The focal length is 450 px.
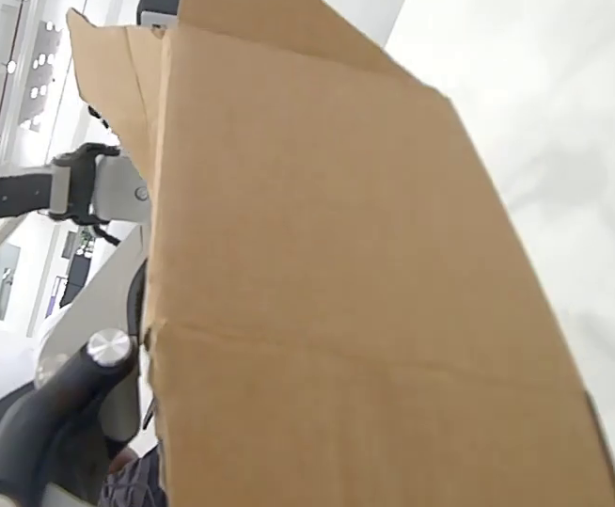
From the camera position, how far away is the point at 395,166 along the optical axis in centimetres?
9.3

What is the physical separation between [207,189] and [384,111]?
4.6cm

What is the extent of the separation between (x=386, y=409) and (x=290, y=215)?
0.108 feet

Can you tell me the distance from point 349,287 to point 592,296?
266 millimetres

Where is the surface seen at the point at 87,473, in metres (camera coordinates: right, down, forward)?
(-0.036, 0.038, 0.071)

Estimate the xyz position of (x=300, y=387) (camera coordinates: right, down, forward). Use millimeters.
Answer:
(-1, 18, 66)

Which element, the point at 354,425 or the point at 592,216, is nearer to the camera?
the point at 354,425

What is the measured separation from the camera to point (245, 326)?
6.6 centimetres

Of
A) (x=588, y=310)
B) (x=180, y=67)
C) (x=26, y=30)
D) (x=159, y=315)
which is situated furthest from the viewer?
(x=26, y=30)

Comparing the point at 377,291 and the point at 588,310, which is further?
the point at 588,310

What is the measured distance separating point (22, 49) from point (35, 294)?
12.266 ft

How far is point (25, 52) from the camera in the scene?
5630 mm

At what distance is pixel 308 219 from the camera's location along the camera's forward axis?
7.9 centimetres

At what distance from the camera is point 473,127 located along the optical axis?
407 mm

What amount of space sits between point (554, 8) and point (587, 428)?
370 millimetres

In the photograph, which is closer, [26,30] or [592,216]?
[592,216]

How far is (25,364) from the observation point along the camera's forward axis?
0.466 meters

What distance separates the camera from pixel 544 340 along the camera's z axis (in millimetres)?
88

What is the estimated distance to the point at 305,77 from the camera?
0.309 ft

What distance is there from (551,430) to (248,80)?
0.258ft

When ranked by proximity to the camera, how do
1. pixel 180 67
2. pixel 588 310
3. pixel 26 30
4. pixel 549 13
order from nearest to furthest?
1. pixel 180 67
2. pixel 588 310
3. pixel 549 13
4. pixel 26 30

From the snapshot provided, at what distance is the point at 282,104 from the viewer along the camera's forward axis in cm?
8.9

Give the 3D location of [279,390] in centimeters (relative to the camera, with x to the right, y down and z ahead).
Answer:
(-0.4, 1.9, 6.4)
